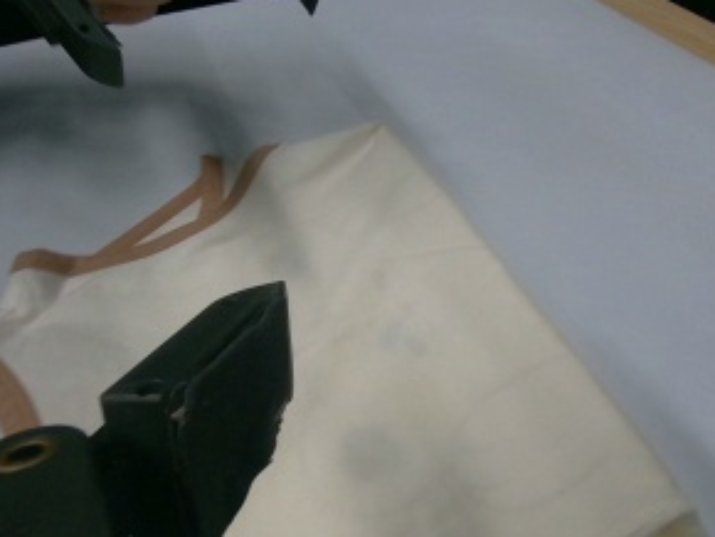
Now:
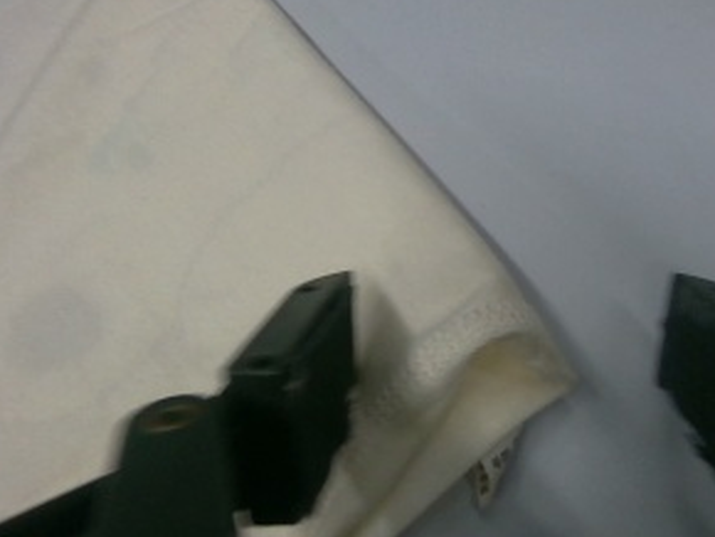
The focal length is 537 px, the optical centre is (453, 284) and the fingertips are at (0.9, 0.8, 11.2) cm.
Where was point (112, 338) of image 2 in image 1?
[410, 467]
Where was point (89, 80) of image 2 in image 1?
[377, 284]
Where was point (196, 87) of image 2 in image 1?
[453, 307]
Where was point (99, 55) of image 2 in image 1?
[382, 268]
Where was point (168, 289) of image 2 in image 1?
[445, 440]
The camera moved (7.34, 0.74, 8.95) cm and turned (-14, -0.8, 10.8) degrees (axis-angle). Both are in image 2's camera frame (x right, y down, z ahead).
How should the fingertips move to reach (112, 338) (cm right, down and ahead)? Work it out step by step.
Same point in image 1: (410, 467)
Lens distortion: small
Corrected for the turn = (410, 467) rotated by (14, 0.8, -10.8) degrees = (441, 334)
Shift in x = 441 - 112 = 329 px
Pixels from centre = 441 - 453 = -12 px
Depth = (focal length × move right - pixels from centre × move ahead) / shift = (537 × 7.34 - (-12) × 8.95) / 329 = (3941.58 - (-107.4)) / 329 = 4048.98 / 329 = 12.3 cm
Right of the camera = (x - centre x) × depth / focal length = (112 - 453) × 12.3 / 537 = -7.8 cm
Down from the camera = (y - centre y) × depth / focal length = (338 - 284) × 12.3 / 537 = 1.2 cm
From the fingertips = (right, down, depth) - fingertips = (-7.8, 1.2, 12.3) - (0.9, 0.8, 11.2) = (-8.7, 0.4, 1.1) cm
Between the fingers? no
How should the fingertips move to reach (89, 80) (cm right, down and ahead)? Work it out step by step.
Same point in image 1: (377, 284)
Lens distortion: small
Corrected for the turn = (377, 284) rotated by (14, 0.8, -10.8) degrees = (371, 165)
Shift in x = 371 - 89 = 282 px
Pixels from centre = 371 - 453 = -82 px
Depth = (focal length × move right - pixels from centre × move ahead) / shift = (537 × 7.34 - (-82) × 8.95) / 282 = (3941.58 - (-733.9)) / 282 = 4675.48 / 282 = 16.6 cm
Right of the camera ≈ -11.4 cm
Down from the camera ≈ -6.4 cm
From the fingertips = (right, down, depth) - fingertips = (-11.4, -6.4, 16.6) - (0.9, 0.8, 11.2) = (-12.3, -7.2, 5.4) cm
Between the fingers? no
